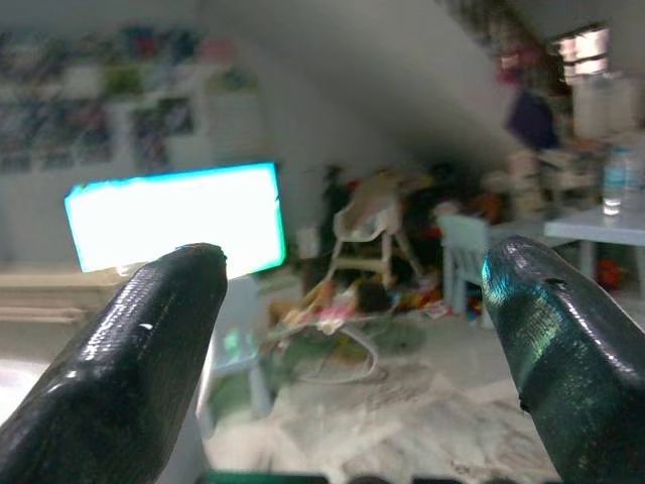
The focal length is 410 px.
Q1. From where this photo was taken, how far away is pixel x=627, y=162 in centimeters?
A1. Pixel x=627, y=162 sits 115.0 centimeters from the camera.

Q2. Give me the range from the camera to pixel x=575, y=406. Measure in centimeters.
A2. Measured from the camera, pixel x=575, y=406 is 6.6 centimeters away.

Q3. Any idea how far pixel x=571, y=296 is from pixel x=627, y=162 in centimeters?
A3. The distance separating pixel x=571, y=296 and pixel x=627, y=162 is roughly 136.5 centimeters.

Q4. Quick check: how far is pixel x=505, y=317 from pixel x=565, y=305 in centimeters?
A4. The straight-line distance between pixel x=505, y=317 and pixel x=565, y=305 is 1.5 centimeters.

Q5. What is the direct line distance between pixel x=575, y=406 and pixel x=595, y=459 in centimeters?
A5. Taking depth into account, pixel x=575, y=406 and pixel x=595, y=459 are 0.8 centimeters apart.

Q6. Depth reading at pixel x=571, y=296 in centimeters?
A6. Pixel x=571, y=296 sits 7.2 centimeters from the camera.

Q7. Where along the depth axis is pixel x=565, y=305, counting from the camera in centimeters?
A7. The distance between the camera and pixel x=565, y=305 comes out to 7.2 centimeters.

